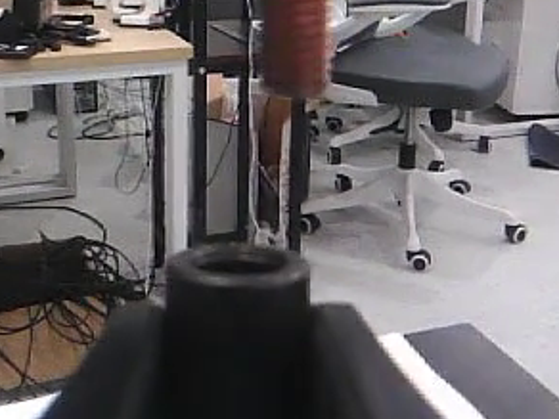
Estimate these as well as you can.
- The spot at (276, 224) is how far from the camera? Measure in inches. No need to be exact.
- ~101in.
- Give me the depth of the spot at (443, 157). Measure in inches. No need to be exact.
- ~116in.
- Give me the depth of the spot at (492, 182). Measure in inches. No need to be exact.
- ~119in.
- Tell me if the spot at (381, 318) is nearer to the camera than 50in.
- No.
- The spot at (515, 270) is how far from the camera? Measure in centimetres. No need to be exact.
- ~248cm.
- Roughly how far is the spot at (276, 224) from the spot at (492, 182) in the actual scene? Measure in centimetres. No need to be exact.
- ~84cm.
